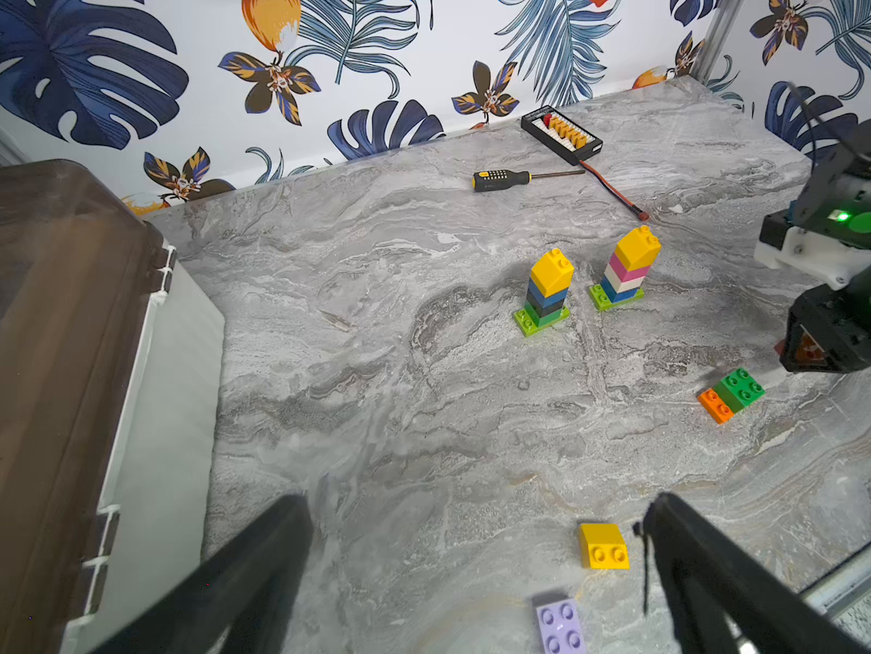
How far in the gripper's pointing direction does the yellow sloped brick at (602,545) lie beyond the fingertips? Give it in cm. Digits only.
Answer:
12.7
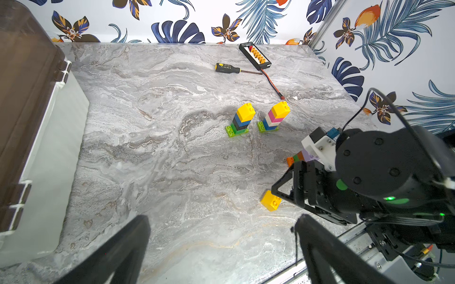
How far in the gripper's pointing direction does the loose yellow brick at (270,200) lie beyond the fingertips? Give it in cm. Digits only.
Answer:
19.6
